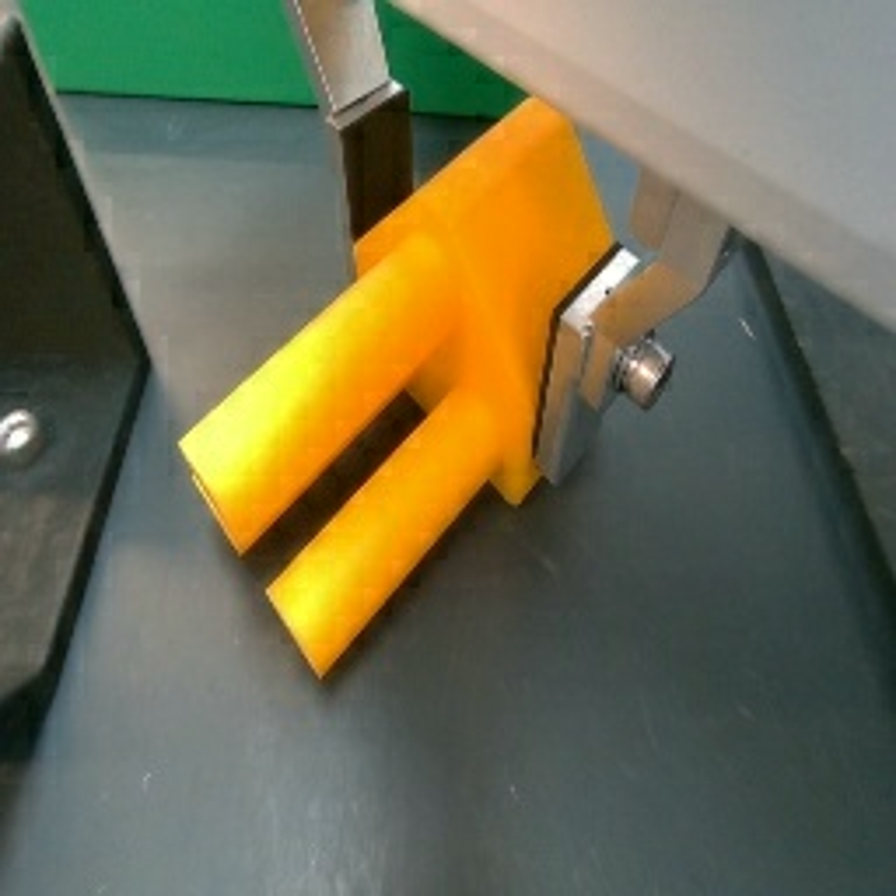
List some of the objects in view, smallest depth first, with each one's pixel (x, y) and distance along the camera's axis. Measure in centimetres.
- black metal bracket: [71, 355]; 15.6 cm
- green box: [225, 50]; 22.6 cm

